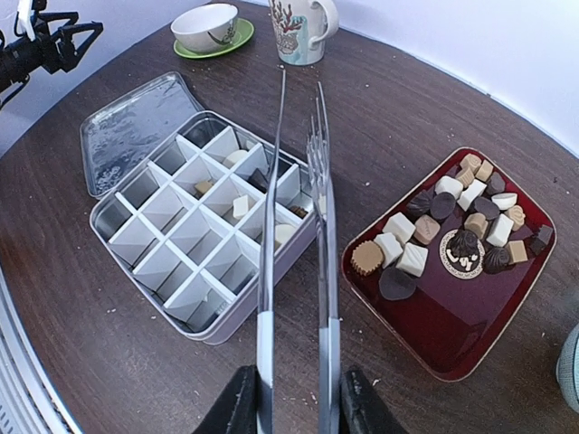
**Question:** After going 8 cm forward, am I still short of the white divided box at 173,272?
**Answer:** yes

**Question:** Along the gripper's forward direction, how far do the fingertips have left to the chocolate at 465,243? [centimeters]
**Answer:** roughly 17.7 cm

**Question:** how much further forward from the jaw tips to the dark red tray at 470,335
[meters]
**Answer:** roughly 0.117 m

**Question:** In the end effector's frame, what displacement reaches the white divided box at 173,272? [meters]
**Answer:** 0.124 m left, 0.083 m down, 0.179 m forward

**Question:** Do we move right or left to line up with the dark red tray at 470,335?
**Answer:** right

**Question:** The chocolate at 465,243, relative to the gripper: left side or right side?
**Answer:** right

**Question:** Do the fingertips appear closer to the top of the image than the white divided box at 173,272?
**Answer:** no

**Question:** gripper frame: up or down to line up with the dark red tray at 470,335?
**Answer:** down

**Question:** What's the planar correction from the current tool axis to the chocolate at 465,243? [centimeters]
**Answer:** 17.0 cm right, 5.0 cm down

